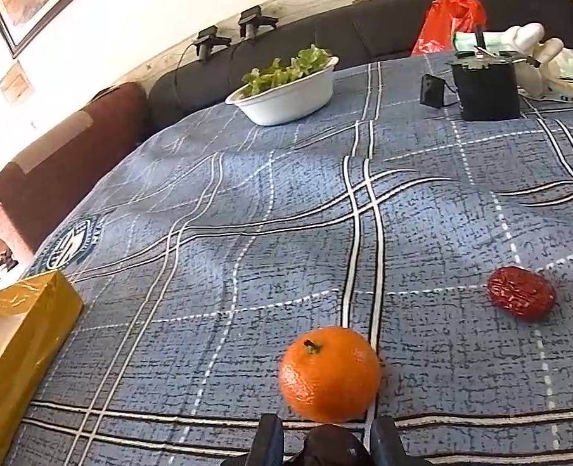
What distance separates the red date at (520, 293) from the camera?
13.4 centimeters from the camera.
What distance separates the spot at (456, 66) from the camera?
29.2 centimeters from the camera.
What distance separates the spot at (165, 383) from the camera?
19.1 centimeters from the camera.
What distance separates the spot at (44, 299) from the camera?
26.8 centimeters from the camera.
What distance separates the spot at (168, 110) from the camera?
164.2 centimeters from the camera.
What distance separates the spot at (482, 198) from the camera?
18.0 centimeters from the camera.
